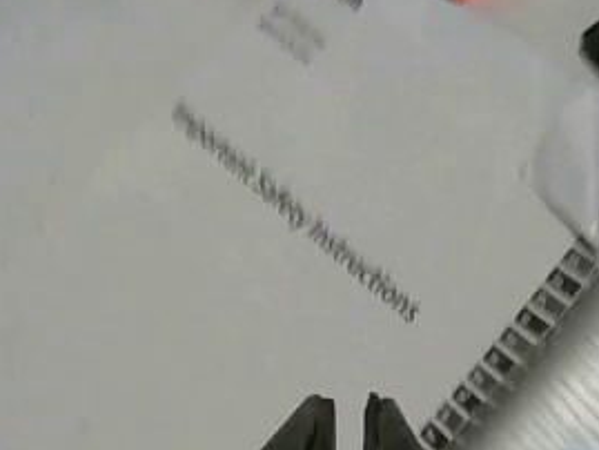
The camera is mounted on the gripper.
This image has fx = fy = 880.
Q: Depth to the spot at [105, 341], please.
A: Approximately 32.3 centimetres.
Q: Depth to the spot at [368, 56], please.
A: Approximately 33.2 centimetres.
Q: Depth to the spot at [54, 284], please.
A: Approximately 34.1 centimetres.
Q: Depth to the spot at [203, 172], please.
A: Approximately 33.8 centimetres.
Q: Depth to the spot at [23, 3], please.
A: Approximately 41.6 centimetres.
Q: Depth to the spot at [580, 154], please.
A: Approximately 26.9 centimetres.
